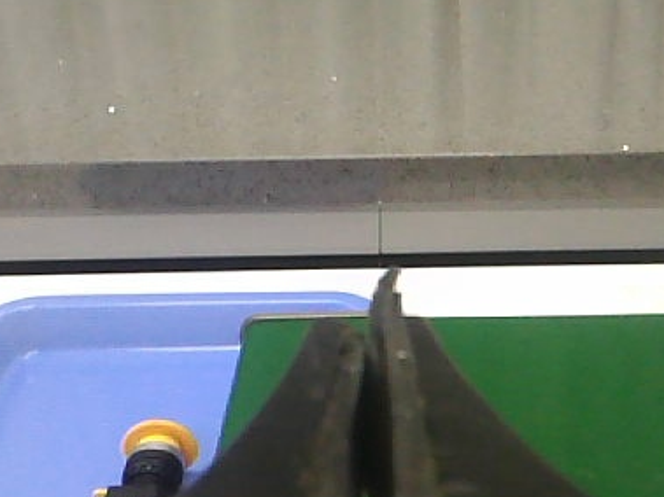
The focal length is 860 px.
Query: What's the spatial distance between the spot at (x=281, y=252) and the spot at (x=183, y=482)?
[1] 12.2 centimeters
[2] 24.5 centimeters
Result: 2
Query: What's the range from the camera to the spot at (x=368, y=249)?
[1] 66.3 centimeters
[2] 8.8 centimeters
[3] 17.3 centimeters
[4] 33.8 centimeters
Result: 1
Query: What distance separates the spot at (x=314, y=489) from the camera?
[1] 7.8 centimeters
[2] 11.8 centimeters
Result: 1
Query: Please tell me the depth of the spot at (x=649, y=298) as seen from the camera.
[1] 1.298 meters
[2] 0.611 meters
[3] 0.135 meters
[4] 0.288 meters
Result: 2
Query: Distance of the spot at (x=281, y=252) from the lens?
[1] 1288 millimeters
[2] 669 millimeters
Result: 2
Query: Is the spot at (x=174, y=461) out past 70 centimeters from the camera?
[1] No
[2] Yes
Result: 1
